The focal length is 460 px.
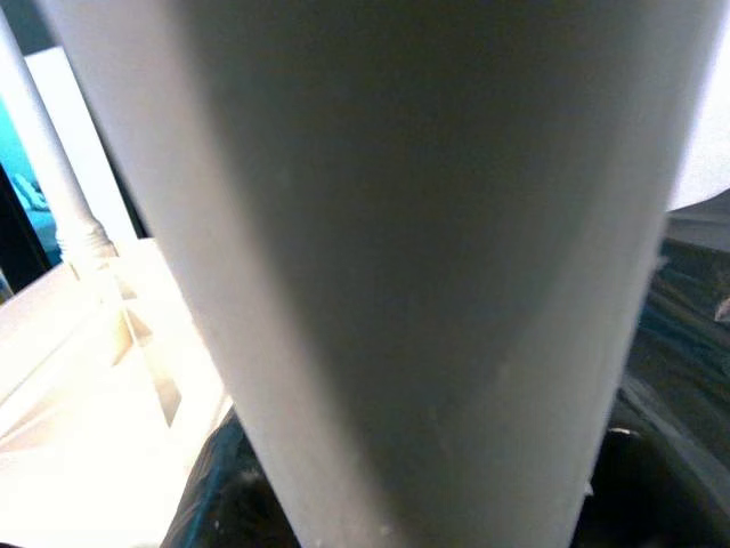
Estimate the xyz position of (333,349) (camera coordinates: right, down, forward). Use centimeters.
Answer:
(-0.3, 0.9, 4.9)

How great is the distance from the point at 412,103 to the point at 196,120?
0.020 metres

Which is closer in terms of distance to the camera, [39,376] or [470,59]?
[470,59]

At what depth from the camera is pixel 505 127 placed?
4.1 centimetres

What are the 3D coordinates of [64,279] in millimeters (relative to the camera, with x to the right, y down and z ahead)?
(-284, 11, 434)

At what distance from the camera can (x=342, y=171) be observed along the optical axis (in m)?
0.041

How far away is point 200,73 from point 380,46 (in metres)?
0.016

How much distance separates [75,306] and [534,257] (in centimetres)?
44.1

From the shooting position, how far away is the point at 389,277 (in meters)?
0.044

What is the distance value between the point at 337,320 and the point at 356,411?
1.2cm

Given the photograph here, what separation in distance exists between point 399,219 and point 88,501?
0.258 meters

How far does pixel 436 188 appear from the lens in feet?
0.136

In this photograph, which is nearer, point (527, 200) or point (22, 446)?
point (527, 200)

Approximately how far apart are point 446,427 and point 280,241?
0.028 m

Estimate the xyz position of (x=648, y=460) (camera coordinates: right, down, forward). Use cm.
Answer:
(3.6, 2.5, 5.9)

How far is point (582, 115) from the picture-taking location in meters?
0.043

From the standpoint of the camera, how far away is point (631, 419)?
6.2 centimetres

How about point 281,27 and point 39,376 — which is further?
point 39,376

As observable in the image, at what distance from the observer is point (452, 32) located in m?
0.037

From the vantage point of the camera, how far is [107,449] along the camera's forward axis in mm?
254

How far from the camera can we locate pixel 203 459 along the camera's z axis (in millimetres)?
67
